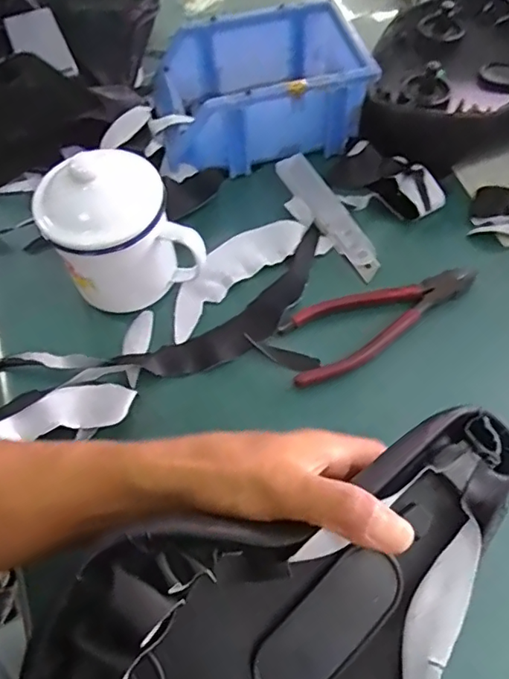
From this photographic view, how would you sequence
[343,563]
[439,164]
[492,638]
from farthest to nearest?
[439,164]
[492,638]
[343,563]

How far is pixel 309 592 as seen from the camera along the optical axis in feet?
0.762

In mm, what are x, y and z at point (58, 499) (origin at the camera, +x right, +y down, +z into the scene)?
(-93, 76, 258)

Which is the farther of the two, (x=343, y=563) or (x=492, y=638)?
(x=492, y=638)

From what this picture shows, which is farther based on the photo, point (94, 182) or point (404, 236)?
point (404, 236)

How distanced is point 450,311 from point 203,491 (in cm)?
26.1

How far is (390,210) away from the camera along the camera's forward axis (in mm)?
452

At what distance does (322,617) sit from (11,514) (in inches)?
6.10

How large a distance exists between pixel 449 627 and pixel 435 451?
7.2cm

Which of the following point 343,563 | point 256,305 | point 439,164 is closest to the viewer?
point 343,563

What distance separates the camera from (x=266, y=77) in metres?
0.533

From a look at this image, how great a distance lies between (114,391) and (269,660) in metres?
0.192

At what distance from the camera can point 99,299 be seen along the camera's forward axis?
0.399 meters

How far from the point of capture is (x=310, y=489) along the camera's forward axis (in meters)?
0.223

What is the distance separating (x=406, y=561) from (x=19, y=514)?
0.184 meters

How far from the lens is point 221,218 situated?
453mm

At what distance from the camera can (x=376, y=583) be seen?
9.27 inches

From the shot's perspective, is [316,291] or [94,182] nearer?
[94,182]

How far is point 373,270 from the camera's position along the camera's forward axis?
0.423 m

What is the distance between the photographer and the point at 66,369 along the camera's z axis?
381 millimetres

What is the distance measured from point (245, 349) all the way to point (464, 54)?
0.358m

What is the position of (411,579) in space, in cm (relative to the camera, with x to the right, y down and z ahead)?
(6.8, 10.4, 23.6)

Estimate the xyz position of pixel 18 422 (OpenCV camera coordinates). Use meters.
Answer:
(-0.158, 0.056, 0.366)
